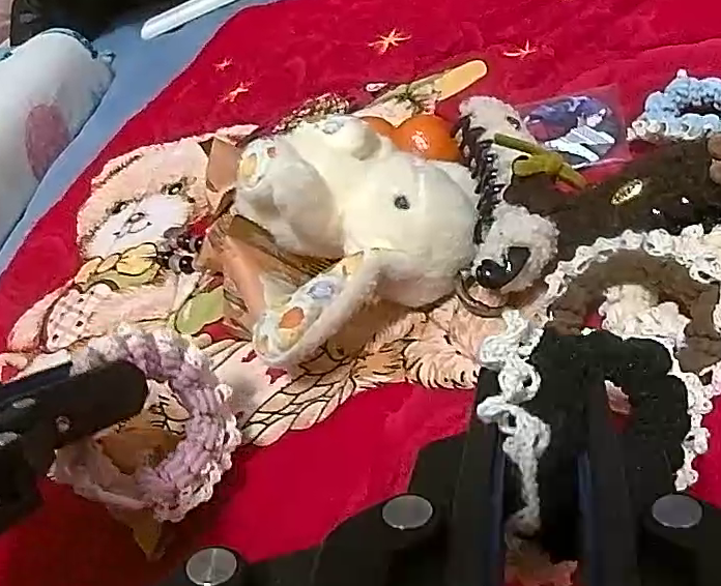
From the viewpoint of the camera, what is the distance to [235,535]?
21.4 centimetres

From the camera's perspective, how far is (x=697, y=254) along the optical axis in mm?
177

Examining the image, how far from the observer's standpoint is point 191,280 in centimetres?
33.5

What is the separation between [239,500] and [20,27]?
2.498 feet

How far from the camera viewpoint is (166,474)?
21.4 centimetres

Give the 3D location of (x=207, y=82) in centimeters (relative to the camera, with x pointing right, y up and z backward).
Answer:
(-13.6, 17.0, -50.9)

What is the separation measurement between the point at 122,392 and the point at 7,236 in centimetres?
40.7

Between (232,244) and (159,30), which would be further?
(159,30)

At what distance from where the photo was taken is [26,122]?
0.538 meters

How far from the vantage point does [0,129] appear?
511 mm

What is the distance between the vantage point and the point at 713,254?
0.196m

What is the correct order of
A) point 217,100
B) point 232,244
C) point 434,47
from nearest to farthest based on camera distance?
point 232,244 → point 434,47 → point 217,100

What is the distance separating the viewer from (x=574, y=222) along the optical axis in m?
0.220

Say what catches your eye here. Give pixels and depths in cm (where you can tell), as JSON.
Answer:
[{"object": "brown-and-cream scrunchie", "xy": [673, 277], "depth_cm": 18.3}, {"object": "pink scrunchie", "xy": [177, 423]}, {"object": "cream plush rabbit", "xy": [374, 205], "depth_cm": 23.7}]

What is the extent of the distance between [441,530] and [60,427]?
13.1 cm

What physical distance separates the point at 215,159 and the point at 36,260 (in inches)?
7.09

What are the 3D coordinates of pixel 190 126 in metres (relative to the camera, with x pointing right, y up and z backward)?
(-0.134, 0.120, -0.463)

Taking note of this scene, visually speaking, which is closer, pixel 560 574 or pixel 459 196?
pixel 560 574
